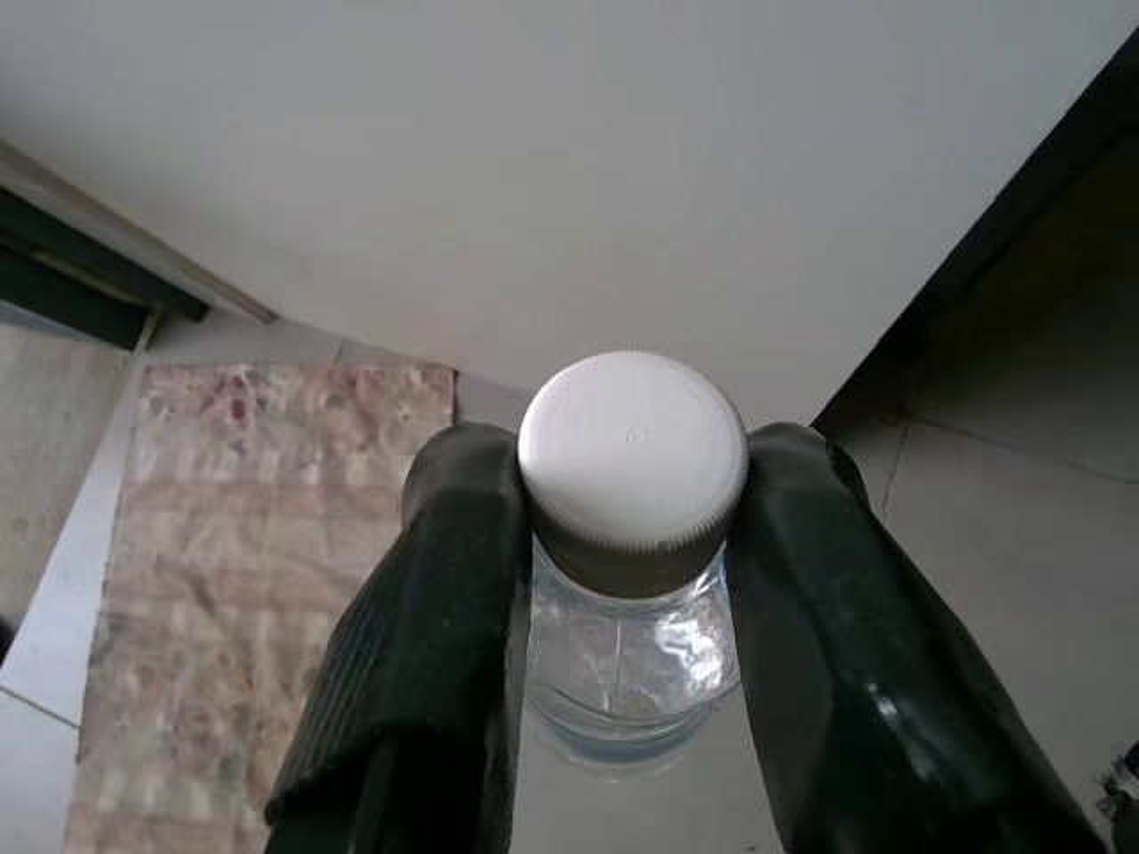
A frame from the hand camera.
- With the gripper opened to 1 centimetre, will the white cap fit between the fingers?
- Nope.
